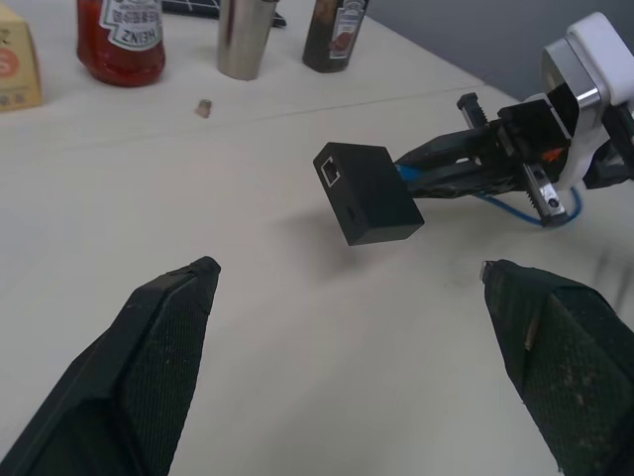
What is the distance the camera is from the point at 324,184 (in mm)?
218

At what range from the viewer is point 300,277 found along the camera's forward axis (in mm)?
232

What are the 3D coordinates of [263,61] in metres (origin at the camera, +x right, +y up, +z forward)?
(-0.061, 0.201, 0.436)

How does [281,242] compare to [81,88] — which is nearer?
[281,242]

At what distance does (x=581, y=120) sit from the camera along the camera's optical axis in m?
0.199

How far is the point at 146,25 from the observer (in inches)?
12.11

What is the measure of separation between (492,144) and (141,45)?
0.918 ft

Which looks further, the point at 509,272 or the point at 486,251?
the point at 486,251

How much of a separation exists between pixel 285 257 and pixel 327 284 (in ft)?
0.099

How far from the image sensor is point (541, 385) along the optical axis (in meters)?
0.074

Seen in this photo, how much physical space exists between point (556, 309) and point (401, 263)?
7.55 inches

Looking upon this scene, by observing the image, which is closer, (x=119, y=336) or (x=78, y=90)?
(x=119, y=336)

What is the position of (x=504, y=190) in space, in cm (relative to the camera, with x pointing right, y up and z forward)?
(12.8, 3.4, 26.6)

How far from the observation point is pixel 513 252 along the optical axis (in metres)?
0.303

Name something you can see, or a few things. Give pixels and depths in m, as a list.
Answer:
- small black box (368, 191): 0.206 m

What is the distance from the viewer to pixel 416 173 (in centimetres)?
24.1

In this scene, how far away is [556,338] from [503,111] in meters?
0.212

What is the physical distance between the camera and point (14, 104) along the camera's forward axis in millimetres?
262
